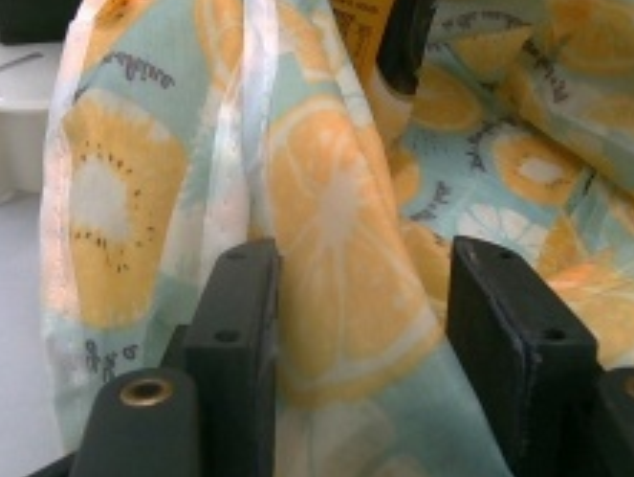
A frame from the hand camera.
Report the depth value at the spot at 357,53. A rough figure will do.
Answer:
about 19 cm
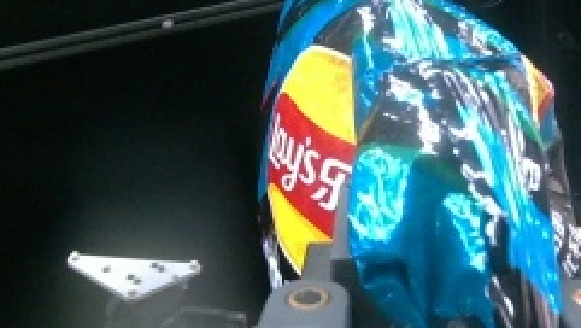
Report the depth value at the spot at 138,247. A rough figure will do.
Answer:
about 139 cm
